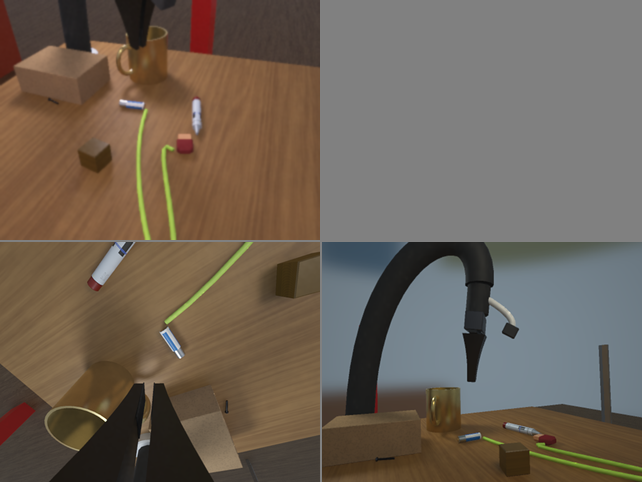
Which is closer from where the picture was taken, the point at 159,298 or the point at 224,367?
the point at 159,298

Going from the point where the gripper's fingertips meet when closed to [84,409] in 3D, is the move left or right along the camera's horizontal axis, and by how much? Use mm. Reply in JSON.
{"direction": "left", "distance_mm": 75}

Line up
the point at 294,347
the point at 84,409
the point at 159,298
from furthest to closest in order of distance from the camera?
the point at 294,347
the point at 159,298
the point at 84,409

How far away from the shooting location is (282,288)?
17.4 cm

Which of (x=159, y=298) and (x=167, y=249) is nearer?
(x=167, y=249)

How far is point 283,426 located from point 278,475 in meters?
2.470

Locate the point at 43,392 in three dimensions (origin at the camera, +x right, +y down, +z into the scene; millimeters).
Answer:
(-233, 62, 302)

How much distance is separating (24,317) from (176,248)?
0.784 feet

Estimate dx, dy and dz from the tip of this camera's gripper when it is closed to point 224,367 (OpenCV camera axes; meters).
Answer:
(0.114, -0.015, 0.125)

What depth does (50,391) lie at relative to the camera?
0.299 metres

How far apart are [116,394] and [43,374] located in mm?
172

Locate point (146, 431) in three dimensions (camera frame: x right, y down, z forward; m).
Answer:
(-0.030, 0.157, 0.339)

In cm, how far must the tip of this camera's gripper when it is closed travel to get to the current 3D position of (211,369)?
15.9

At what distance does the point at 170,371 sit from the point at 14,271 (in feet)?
0.834

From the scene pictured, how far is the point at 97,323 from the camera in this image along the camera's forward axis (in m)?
0.224

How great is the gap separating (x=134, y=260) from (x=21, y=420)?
1992 millimetres

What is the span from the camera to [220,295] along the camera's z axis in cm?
19.5

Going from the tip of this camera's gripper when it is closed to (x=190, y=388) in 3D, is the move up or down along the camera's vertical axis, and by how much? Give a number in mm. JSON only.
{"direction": "down", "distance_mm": 24}

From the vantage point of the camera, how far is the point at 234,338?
0.726 ft

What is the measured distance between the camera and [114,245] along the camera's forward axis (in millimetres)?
165

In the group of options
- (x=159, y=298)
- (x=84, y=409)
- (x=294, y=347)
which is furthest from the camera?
(x=294, y=347)

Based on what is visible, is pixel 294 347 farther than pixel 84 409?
Yes

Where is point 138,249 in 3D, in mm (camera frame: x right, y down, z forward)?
(-26, -132, 177)

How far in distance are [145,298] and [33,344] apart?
20.2cm

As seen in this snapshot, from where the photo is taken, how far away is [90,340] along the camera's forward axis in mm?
239

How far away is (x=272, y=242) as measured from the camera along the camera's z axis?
16.6 cm

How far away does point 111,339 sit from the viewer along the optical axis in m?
0.236
